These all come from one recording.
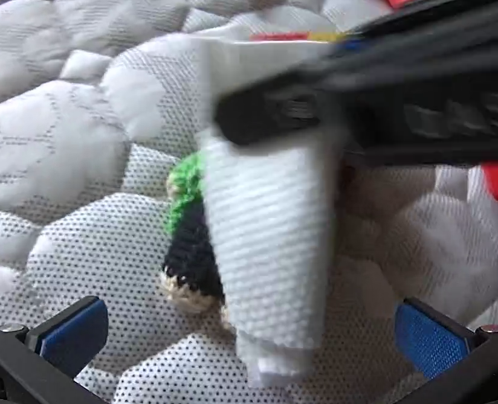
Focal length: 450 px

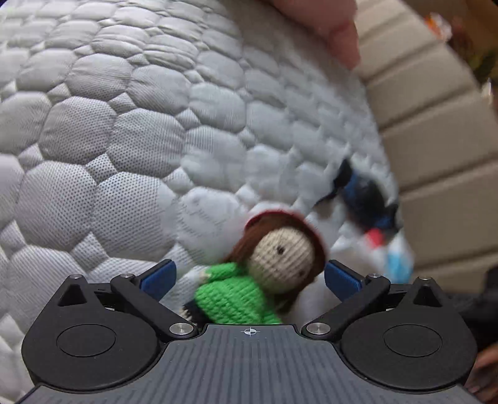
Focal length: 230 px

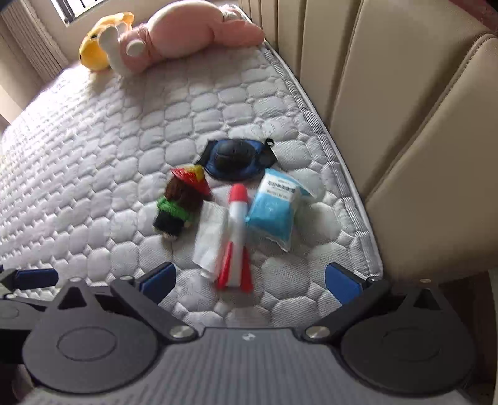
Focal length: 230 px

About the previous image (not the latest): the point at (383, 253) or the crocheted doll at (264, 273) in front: The crocheted doll at (264, 273)
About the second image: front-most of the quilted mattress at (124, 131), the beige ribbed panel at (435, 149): The quilted mattress
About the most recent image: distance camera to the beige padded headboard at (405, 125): 22.5 cm
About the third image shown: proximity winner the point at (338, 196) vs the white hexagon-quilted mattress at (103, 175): The point at (338, 196)
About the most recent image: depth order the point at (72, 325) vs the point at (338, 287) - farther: The point at (338, 287)
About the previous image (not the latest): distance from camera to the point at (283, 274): 16.3 cm
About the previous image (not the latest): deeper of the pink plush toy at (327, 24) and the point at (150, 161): The pink plush toy at (327, 24)
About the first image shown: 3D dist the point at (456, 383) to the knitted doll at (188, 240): 11.3 cm
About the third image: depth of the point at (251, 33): 57.4 cm
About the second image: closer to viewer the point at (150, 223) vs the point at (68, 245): The point at (68, 245)
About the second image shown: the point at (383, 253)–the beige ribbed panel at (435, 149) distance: 32.7 cm
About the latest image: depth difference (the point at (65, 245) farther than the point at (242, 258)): 7.8 cm
